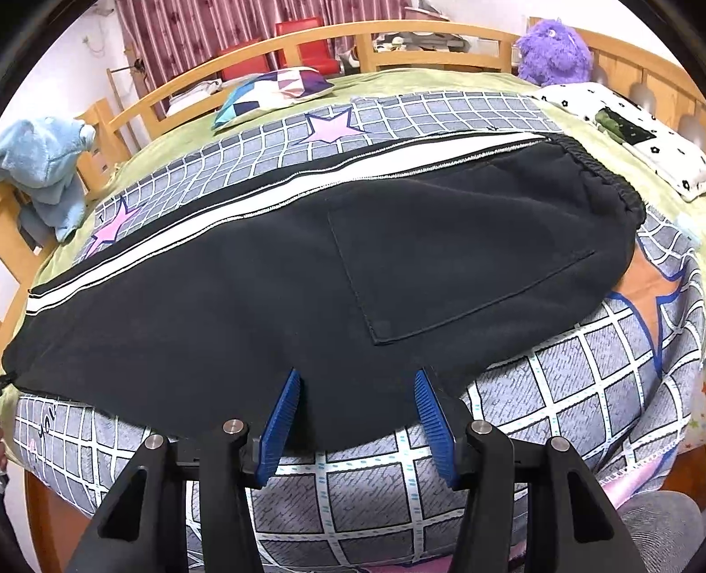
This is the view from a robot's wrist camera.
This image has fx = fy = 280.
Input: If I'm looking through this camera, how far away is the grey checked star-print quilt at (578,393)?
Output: 4.5 in
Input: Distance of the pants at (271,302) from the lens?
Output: 7.0 in
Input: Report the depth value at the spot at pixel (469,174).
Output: 8.8 in
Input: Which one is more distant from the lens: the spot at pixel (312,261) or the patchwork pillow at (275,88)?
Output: the patchwork pillow at (275,88)
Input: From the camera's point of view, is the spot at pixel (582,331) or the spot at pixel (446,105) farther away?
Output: the spot at pixel (446,105)
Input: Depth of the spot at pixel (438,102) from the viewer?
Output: 16.5 in
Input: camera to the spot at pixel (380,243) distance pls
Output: 7.7 in
